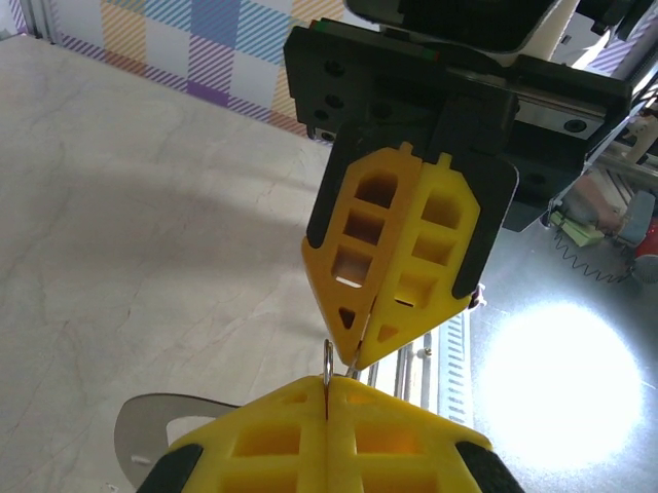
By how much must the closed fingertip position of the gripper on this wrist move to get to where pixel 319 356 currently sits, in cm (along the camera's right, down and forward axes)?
(-0.5, 8.1, 33.7)

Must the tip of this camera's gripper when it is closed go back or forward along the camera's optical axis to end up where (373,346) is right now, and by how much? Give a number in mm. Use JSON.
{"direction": "forward", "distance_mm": 21}

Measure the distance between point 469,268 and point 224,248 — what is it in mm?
423

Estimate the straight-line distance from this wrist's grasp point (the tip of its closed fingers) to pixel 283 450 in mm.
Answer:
23

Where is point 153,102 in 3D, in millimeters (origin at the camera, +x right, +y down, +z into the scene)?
(-289, -248, 683)

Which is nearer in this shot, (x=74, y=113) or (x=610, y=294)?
(x=74, y=113)

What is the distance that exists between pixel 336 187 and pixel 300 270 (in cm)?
39.9

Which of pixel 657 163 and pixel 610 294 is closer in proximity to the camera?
pixel 610 294

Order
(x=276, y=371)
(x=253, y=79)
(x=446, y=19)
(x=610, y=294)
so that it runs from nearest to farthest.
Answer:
(x=446, y=19) → (x=276, y=371) → (x=610, y=294) → (x=253, y=79)

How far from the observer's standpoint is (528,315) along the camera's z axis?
0.565 m

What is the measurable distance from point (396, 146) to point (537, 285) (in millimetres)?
598

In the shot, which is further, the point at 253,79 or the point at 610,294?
the point at 253,79

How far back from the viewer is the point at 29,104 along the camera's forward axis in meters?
0.591

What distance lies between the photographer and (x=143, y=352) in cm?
38.2

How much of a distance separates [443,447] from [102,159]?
0.604 m

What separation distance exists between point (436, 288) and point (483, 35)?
6.3 centimetres

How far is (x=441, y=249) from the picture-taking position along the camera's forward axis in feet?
0.371

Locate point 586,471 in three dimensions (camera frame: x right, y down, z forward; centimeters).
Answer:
(27.7, 23.6, 42.1)

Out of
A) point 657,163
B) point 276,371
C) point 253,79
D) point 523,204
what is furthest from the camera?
point 657,163

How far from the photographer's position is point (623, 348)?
570 mm

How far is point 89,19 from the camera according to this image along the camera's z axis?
30.02 inches

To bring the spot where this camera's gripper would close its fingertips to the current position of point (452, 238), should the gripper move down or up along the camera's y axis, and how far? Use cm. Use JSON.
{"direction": "up", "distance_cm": 3.8}

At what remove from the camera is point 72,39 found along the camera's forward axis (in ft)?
2.608

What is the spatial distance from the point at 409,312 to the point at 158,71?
33.83 inches

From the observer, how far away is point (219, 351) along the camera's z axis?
404 mm

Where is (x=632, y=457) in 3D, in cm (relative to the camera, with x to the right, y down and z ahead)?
(34.6, 23.5, 44.7)

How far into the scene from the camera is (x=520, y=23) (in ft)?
0.284
